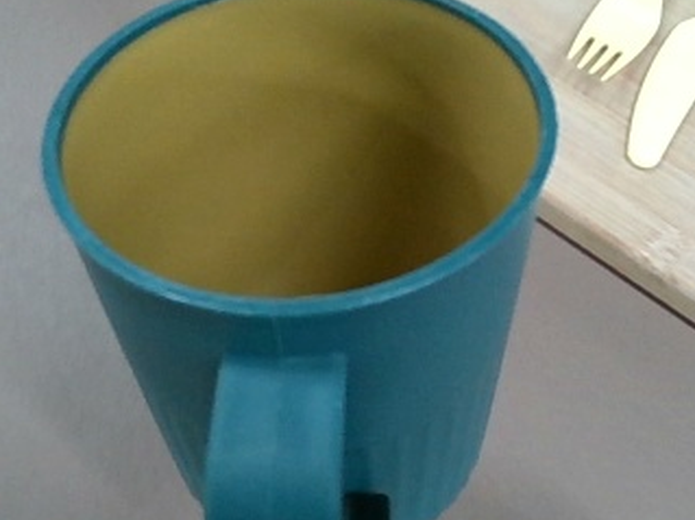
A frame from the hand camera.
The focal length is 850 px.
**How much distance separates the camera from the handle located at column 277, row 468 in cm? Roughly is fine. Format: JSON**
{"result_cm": 11}

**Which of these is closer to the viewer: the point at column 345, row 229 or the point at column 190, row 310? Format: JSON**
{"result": "point at column 190, row 310"}

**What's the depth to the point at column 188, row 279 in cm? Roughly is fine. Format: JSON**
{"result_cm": 18}

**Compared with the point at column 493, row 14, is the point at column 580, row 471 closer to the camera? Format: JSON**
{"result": true}

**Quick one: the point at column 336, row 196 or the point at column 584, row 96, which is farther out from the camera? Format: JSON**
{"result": "point at column 584, row 96"}

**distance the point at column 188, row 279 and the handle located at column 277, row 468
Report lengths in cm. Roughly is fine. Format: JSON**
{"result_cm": 8}

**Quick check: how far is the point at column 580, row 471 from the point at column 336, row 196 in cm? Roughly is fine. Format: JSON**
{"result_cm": 15}

